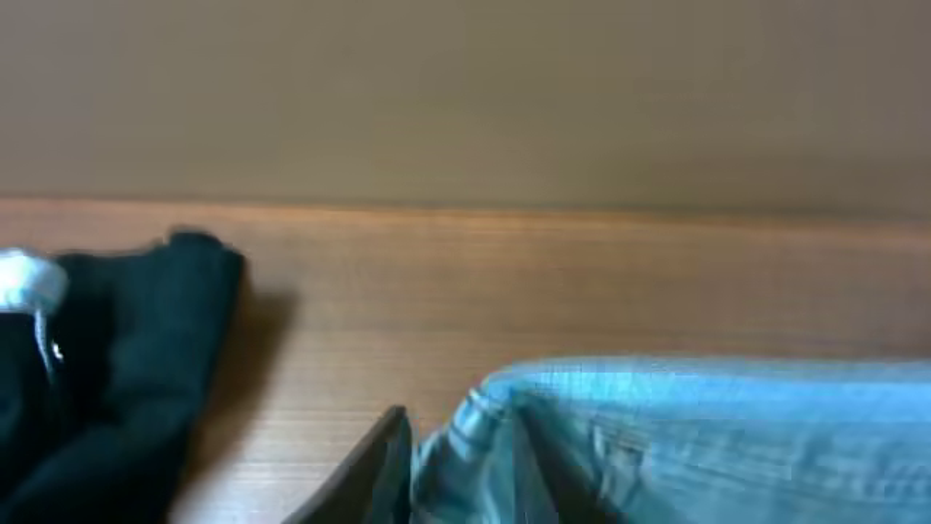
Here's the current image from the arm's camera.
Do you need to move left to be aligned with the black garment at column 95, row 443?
yep

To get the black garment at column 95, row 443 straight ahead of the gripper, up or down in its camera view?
Down from the camera's view.

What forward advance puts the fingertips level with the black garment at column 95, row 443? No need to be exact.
About 8 centimeters along the axis.

